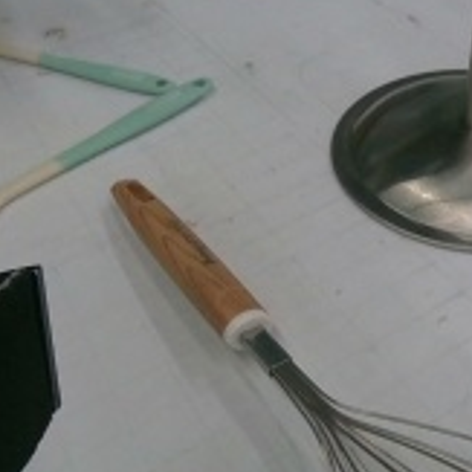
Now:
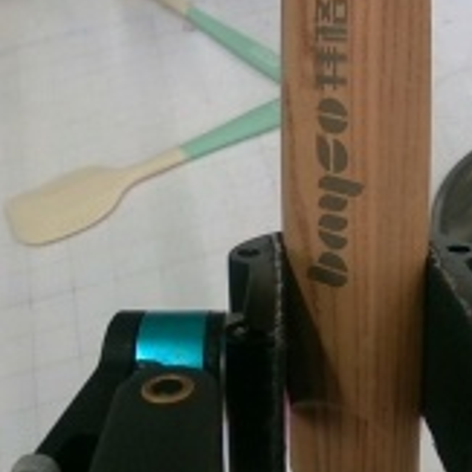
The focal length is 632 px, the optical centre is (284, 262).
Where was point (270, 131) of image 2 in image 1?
[149, 130]
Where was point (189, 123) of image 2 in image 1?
[59, 142]
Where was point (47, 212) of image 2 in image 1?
out of view
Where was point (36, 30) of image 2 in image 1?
out of view
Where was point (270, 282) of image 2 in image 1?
on the gripper
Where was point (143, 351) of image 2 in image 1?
on the gripper
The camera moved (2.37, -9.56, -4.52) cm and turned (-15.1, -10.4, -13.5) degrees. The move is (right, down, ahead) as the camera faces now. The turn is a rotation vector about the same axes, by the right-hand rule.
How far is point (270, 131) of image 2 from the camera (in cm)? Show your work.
Same point in image 1: (149, 130)
Lens distortion: small
Without the rotation = (149, 130) rotated by (15.1, 10.4, 13.5) degrees = (316, -71)
Disparity in y = -71 - 131 = -202 px
Pixels from centre = -71 - 262 = -333 px
Depth = (focal length * move down - pixels from centre * move ahead) / disparity = (632 * (-9.56) - (-333) * (-4.52)) / (-202) = (-6041.92 - 1505.16) / (-202) = -7547.08 / (-202) = 37.4 cm
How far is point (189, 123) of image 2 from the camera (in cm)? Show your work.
Same point in image 1: (59, 142)
Lens distortion: small
Without the rotation = (59, 142) rotated by (15.1, 10.4, 13.5) degrees = (221, -74)
Disparity in y = -74 - 123 = -197 px
Pixels from centre = -74 - 262 = -336 px
Depth = (focal length * move down - pixels from centre * move ahead) / disparity = (632 * (-9.56) - (-336) * (-4.52)) / (-197) = (-6041.92 - 1518.72) / (-197) = -7560.64 / (-197) = 38.4 cm
